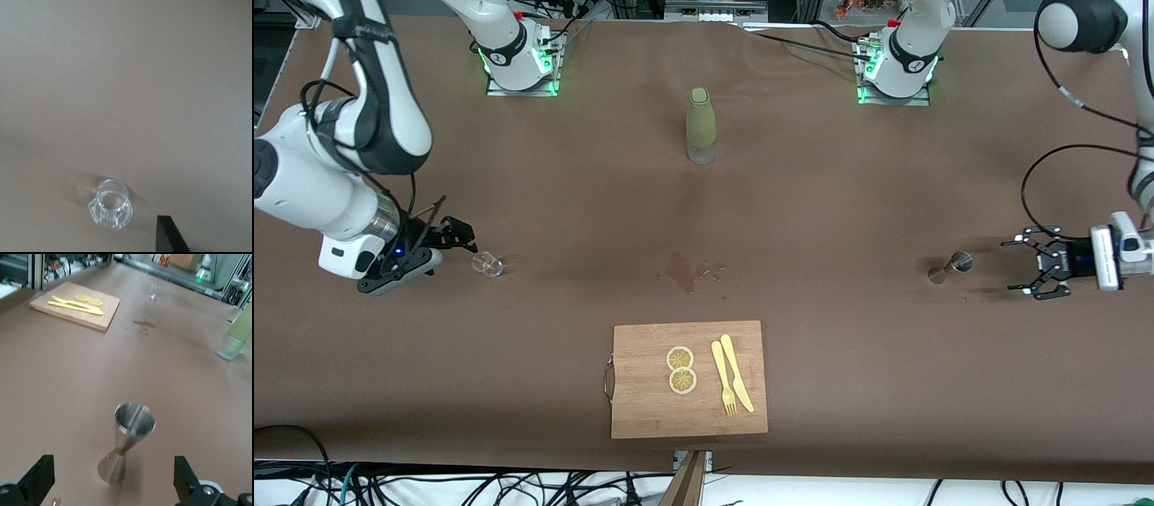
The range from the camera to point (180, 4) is 0.36 m.
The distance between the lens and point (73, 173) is 0.37 m.
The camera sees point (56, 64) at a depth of 0.36 m.
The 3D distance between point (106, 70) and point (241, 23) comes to 0.18 m.
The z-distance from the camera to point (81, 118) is 0.37 m.
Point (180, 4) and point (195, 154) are 0.20 m apart.
